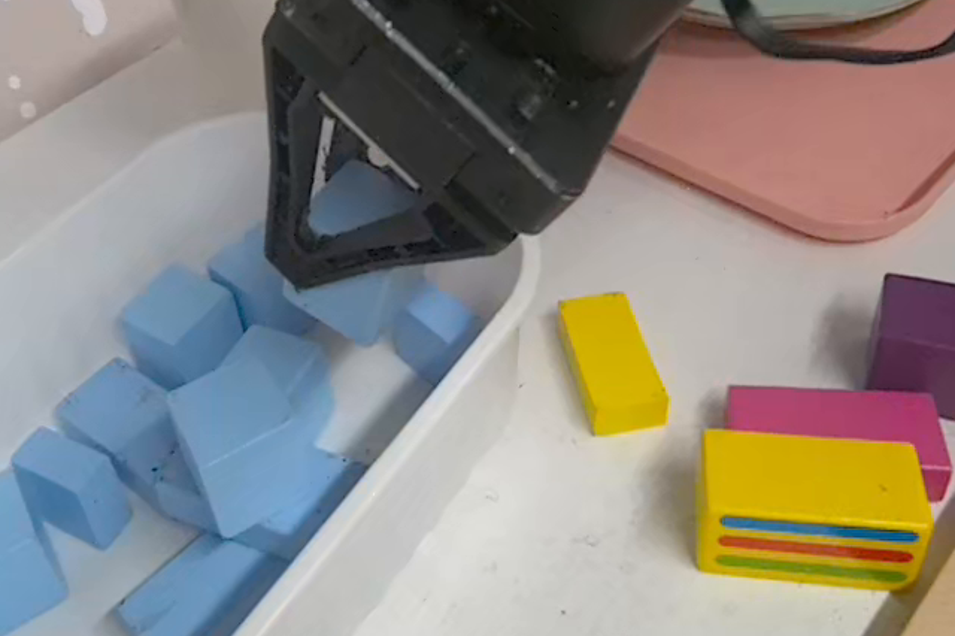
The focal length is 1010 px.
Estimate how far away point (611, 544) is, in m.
0.305
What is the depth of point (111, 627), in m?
0.307
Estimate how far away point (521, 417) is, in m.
0.345
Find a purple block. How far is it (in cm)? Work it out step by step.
Location: (933, 320)
Edge pixels: (919, 390), (941, 282)
Size in the image = √((941 − 919)² + (390 − 282)²) = 110 px
Actual size ≈ 3.3 cm
Depth = focal length × actual size / size in the image = 1010 × 3.3 / 110 = 30.3 cm
